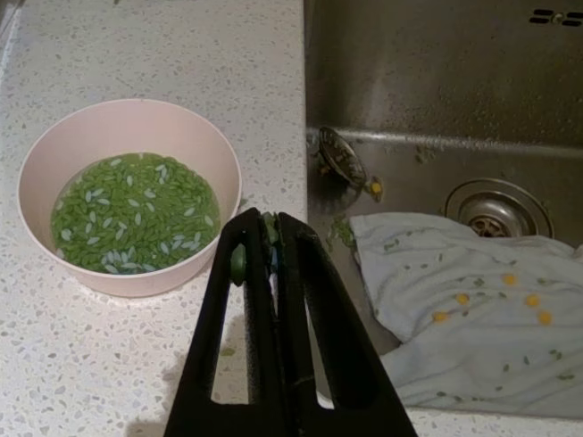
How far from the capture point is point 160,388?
0.303 m

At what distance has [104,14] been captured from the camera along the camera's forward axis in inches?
17.48

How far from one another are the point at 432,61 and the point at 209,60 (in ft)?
0.868

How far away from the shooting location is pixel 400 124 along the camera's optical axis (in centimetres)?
66.3

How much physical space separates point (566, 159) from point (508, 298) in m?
0.218

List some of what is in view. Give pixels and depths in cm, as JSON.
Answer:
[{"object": "bowl", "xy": [129, 193], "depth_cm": 33.8}, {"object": "cloth", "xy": [542, 317], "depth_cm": 57.9}]

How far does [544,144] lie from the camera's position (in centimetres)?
69.8

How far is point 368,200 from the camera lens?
0.634m

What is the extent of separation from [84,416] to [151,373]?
4.2cm

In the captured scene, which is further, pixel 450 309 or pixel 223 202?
pixel 450 309

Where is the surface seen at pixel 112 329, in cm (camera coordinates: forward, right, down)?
(31.7, -10.3, 6.4)

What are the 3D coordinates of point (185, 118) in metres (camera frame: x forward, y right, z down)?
(0.333, -0.062, -0.058)

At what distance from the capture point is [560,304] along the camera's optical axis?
59.1 cm

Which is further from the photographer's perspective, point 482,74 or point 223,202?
point 482,74

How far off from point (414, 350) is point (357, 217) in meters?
0.153

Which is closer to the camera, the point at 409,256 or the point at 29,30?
the point at 29,30

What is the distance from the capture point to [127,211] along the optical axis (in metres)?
0.331

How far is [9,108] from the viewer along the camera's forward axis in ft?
1.281
